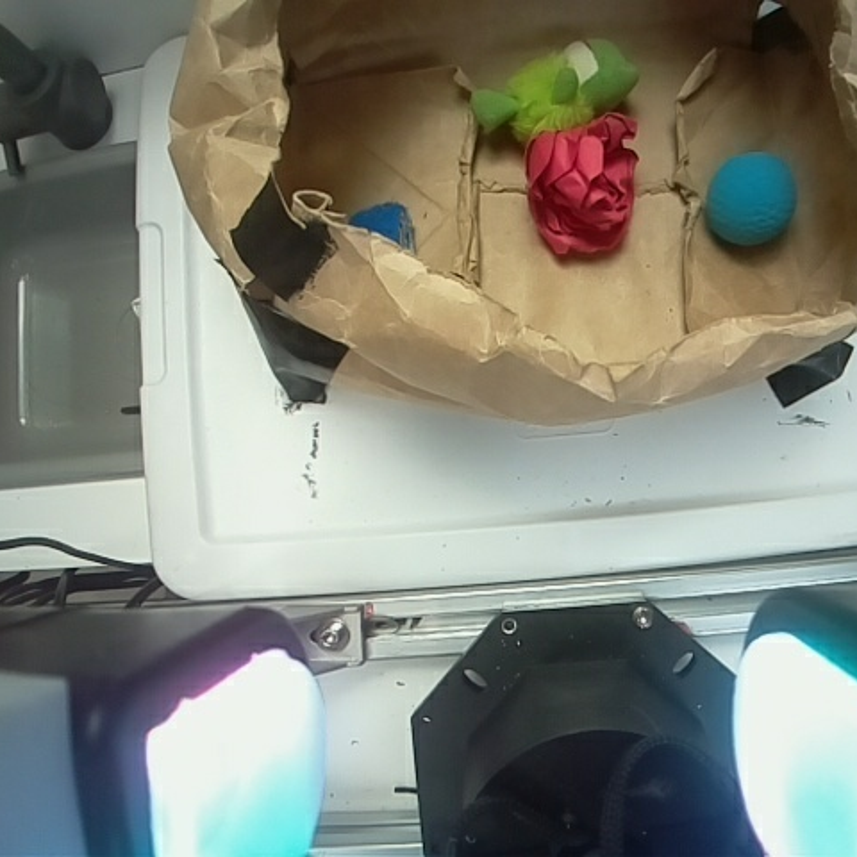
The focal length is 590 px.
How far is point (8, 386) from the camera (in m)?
0.356
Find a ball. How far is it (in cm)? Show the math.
Position in the image: (750, 206)
Edges: (750, 152), (750, 245)
Apparent size = 245 - 152 = 93 px
True size ~ 4.2 cm
Depth = focal length * true size / apparent size = 590 * 4.2 / 93 = 26.6 cm
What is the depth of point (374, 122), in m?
0.286
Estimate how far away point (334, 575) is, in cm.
27.6
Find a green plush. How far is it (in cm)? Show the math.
Position in the image: (559, 90)
Edges: (484, 130), (626, 59)
Apparent size = sqrt((626 - 484)**2 + (130 - 59)**2) = 159 px
True size ~ 7.1 cm
Depth = focal length * true size / apparent size = 590 * 7.1 / 159 = 26.3 cm
